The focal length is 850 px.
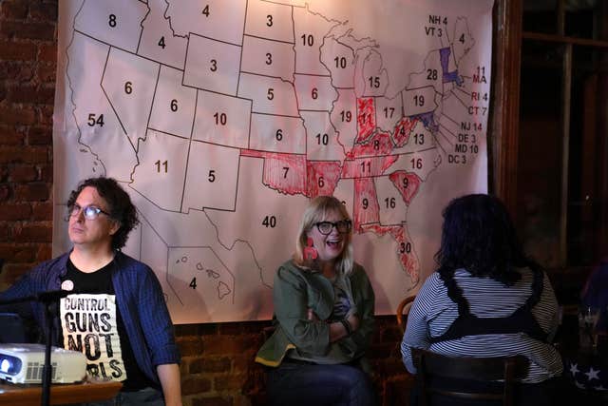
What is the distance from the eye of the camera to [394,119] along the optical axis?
4.33 metres

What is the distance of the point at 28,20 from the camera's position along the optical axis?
3.42 m

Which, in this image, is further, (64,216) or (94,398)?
(64,216)

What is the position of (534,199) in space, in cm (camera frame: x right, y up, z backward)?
(133, 2, -491)

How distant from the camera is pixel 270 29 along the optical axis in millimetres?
3936

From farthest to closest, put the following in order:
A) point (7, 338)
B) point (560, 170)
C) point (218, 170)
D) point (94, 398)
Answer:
point (560, 170) > point (218, 170) > point (7, 338) > point (94, 398)

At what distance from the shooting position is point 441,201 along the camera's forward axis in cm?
450

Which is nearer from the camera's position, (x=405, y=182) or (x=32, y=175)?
(x=32, y=175)

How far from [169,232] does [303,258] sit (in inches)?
23.7

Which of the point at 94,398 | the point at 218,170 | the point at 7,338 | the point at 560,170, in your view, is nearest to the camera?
the point at 94,398

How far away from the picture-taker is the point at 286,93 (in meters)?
3.99

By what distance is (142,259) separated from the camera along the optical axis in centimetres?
363

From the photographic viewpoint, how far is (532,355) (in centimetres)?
295

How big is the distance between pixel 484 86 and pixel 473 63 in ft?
0.47

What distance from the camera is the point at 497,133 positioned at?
4.66 meters

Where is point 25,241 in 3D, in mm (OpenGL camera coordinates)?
(-1126, -157, -3424)

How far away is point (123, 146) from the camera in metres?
3.56

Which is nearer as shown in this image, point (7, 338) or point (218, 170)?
point (7, 338)

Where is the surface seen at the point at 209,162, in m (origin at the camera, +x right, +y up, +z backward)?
(-0.42, 0.18, -3.78)

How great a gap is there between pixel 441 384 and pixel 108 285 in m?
1.23

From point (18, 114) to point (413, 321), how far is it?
1.77 metres

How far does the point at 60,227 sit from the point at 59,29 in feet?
2.63

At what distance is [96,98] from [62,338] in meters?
1.04
